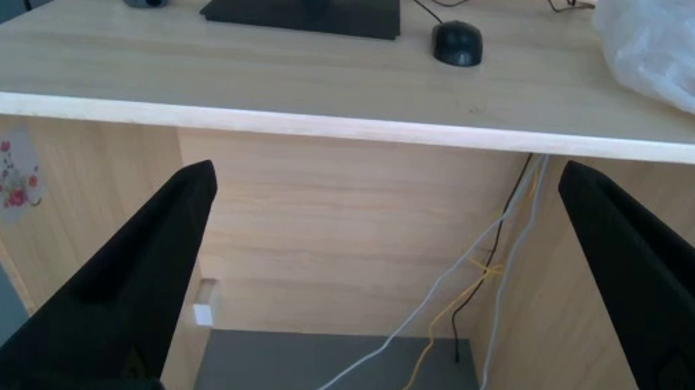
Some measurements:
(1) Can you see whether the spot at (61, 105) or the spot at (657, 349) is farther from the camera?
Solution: The spot at (61, 105)
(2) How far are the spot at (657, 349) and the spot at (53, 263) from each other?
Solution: 66.2 cm
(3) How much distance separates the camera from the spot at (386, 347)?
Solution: 123.1 cm
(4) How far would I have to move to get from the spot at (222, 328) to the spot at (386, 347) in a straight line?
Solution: 47.0 cm
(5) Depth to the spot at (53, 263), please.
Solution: 58.0 cm
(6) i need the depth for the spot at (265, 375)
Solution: 117.2 cm
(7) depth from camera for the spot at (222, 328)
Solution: 129.0 cm
